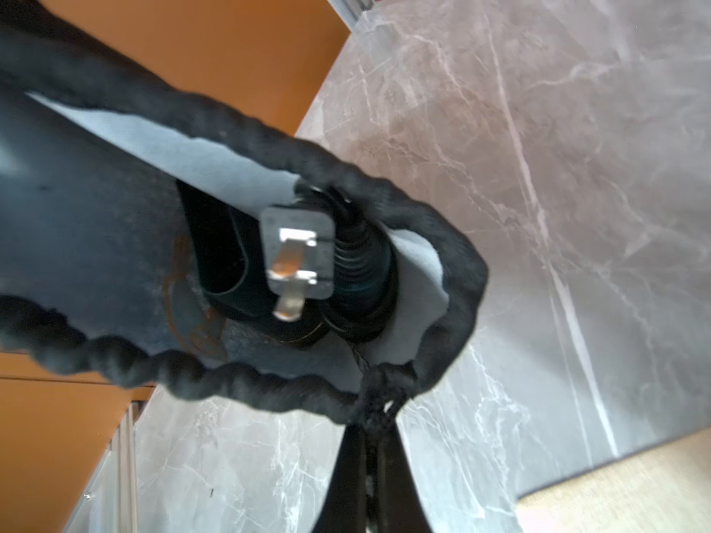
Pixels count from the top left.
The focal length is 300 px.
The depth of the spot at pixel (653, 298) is 5.3 in.
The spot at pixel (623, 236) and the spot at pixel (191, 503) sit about 17.3 in from each other.
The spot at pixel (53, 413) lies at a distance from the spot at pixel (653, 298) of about 28.3 in.
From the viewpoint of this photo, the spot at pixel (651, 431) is 4.8 in away.
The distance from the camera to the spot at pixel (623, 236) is 5.9 in.
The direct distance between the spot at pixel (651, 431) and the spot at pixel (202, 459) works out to 15.4 in.
